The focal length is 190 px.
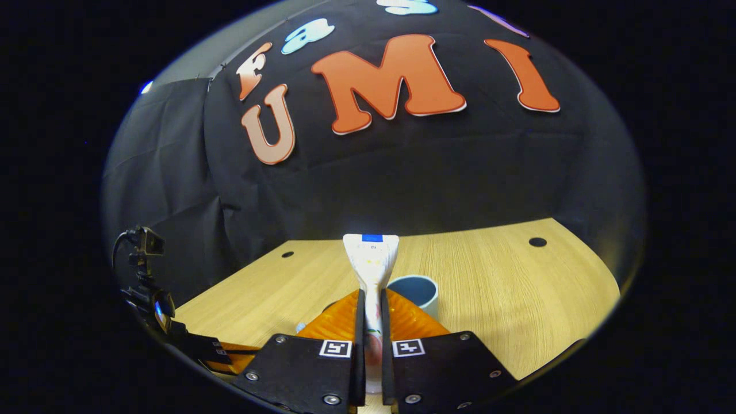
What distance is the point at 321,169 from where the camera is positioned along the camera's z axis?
0.532 metres

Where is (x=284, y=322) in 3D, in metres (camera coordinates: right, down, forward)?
(-0.173, 0.257, 0.280)

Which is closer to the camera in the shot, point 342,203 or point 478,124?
point 478,124

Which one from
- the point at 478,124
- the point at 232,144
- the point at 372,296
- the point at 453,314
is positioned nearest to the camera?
the point at 372,296

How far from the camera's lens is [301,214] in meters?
0.652

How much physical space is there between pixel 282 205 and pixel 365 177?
0.377 meters

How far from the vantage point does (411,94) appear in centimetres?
34.1

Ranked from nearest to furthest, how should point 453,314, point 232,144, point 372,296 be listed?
point 372,296, point 453,314, point 232,144

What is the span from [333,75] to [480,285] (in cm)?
65.0

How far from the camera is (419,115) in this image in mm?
368

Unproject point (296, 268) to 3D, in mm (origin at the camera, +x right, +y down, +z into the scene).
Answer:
(-223, 197, 507)

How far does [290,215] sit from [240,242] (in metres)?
0.307

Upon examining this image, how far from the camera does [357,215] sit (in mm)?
577

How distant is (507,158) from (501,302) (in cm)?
36.8

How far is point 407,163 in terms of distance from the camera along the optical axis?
17.47 inches

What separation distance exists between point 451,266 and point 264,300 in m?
0.461

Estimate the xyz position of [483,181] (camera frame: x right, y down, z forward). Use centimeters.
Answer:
(29.2, -8.7, 39.8)

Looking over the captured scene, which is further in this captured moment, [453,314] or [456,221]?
[456,221]

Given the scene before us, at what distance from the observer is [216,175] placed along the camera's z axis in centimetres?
61.3

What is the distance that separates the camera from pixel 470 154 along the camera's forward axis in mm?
377

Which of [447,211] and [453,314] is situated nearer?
[453,314]

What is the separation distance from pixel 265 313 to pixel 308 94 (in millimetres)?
659

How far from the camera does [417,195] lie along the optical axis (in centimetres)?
48.2
